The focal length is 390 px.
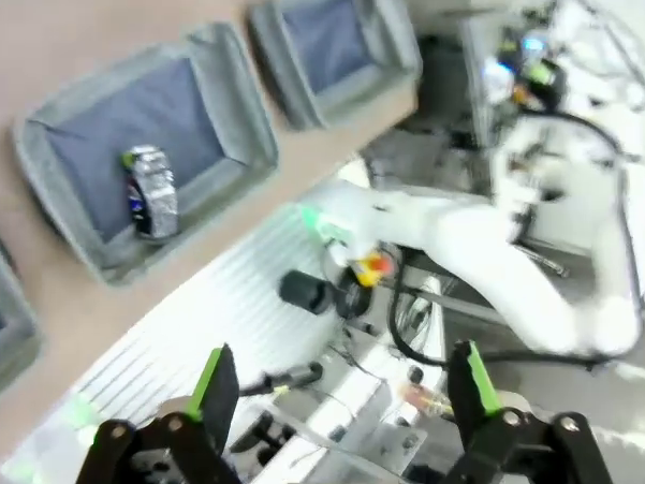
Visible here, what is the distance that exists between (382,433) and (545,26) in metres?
1.589

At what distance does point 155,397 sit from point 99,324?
0.308m

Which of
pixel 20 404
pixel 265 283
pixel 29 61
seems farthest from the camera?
pixel 265 283

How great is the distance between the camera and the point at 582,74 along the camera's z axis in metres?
1.370

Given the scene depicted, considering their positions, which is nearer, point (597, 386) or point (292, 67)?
point (292, 67)

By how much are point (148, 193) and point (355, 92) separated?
1.401ft

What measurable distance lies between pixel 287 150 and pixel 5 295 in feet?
1.508

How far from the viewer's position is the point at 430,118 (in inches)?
53.28

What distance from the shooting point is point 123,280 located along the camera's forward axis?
38.3cm

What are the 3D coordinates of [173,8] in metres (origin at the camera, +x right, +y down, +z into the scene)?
(-0.191, -0.302, 0.412)

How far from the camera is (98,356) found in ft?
1.436

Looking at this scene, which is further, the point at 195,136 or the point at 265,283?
the point at 265,283

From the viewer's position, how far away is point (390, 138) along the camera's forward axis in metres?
2.313

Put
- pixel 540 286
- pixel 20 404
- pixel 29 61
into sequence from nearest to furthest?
pixel 29 61
pixel 20 404
pixel 540 286

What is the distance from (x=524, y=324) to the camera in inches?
24.85

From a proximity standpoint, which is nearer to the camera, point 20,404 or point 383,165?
point 20,404

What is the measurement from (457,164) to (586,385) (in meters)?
2.083

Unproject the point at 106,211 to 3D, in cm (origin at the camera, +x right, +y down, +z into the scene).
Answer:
(-25.7, -3.7, 41.5)

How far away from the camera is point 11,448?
1.114 feet

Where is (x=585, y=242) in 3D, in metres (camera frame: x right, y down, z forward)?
(2.460, -0.015, 3.062)

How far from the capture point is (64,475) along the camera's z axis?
0.425 metres

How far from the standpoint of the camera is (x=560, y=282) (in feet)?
10.249

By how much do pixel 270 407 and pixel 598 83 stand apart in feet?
5.991
